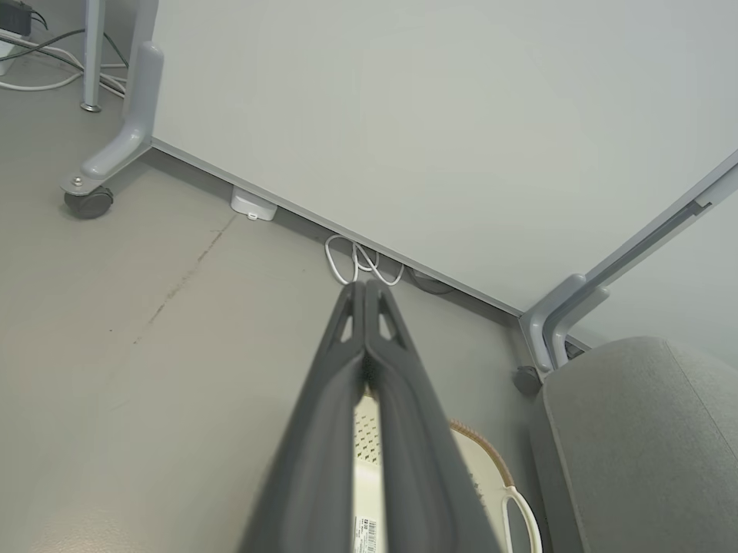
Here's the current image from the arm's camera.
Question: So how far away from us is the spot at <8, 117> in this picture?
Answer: The depth is 67.1 centimetres.

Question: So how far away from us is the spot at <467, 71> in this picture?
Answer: The depth is 58.5 centimetres.

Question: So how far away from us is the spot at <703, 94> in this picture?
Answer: The depth is 57.2 centimetres.

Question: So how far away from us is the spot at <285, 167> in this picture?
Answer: The depth is 72.5 centimetres.

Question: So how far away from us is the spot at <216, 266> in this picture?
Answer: The depth is 67.6 centimetres.

